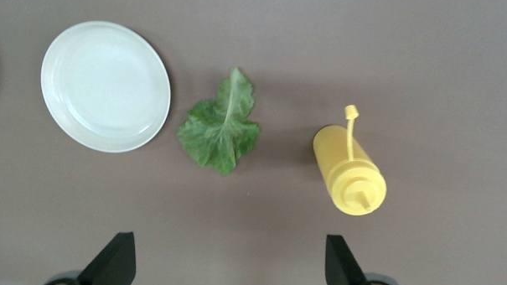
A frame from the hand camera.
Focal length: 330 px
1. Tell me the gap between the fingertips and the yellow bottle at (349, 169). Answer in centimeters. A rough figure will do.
23 centimeters.
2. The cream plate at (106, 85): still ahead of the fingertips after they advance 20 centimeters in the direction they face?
Yes.
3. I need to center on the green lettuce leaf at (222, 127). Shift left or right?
Left.
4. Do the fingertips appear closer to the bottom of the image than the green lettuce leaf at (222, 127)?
Yes.
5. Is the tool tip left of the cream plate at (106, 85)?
No.
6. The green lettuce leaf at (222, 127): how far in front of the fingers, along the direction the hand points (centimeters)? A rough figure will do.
34 centimeters.
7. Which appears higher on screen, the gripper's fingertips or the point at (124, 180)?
The point at (124, 180).
